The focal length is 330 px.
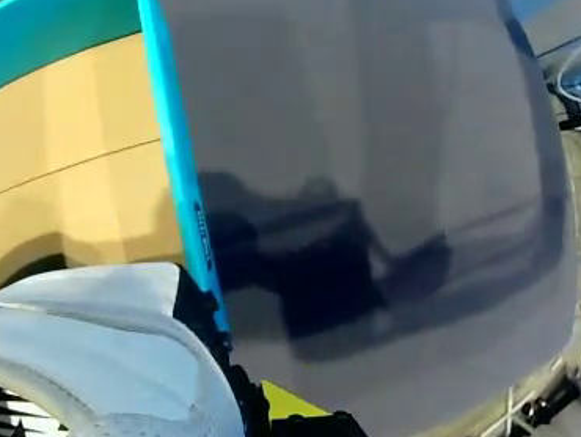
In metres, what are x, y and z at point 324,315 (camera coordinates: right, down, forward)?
(0.039, 0.106, 0.357)

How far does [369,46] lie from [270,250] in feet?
0.94

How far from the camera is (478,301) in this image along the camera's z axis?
0.40 m

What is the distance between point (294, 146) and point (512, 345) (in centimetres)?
45.4

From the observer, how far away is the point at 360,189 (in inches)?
14.48

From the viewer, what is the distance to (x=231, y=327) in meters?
0.34

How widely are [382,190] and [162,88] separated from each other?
0.26m

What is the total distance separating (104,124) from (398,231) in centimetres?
34.9

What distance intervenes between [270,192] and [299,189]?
3.1 cm

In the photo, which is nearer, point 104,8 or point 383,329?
point 104,8

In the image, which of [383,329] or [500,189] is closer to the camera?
[383,329]

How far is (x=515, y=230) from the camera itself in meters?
0.42

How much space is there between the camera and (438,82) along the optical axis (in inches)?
15.62

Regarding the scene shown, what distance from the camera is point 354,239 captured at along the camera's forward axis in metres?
0.36

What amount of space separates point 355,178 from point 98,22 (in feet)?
1.09

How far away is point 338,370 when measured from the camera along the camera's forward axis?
360mm

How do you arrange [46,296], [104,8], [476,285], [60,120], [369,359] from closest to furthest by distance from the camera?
[46,296], [104,8], [60,120], [369,359], [476,285]

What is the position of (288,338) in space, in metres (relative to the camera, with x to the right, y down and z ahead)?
(0.000, 0.131, 0.349)

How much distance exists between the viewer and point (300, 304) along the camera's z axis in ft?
1.16

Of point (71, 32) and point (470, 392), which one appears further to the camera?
point (470, 392)

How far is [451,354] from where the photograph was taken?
15.52 inches

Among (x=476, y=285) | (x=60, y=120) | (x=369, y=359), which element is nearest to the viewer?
(x=60, y=120)

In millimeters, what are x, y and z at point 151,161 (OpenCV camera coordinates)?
(-140, -62, 317)
